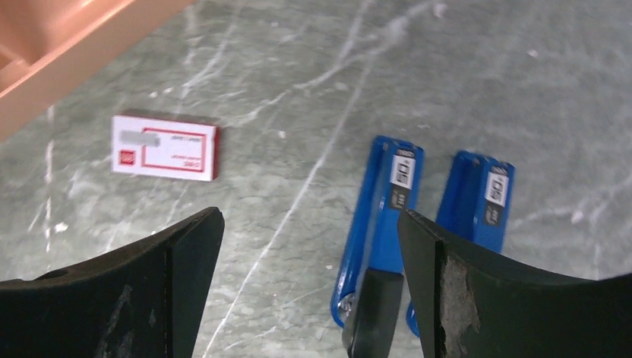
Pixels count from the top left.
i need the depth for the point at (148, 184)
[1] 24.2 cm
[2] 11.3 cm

1

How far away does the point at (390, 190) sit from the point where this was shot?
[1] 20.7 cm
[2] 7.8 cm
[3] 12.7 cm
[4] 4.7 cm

1

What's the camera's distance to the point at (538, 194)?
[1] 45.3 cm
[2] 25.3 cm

2

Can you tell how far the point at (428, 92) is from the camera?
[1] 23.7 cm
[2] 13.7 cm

1

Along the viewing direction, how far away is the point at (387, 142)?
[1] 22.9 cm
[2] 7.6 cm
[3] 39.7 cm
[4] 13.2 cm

1

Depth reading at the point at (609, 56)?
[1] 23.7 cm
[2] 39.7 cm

1

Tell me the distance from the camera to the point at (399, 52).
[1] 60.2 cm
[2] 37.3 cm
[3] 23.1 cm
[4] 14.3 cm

3

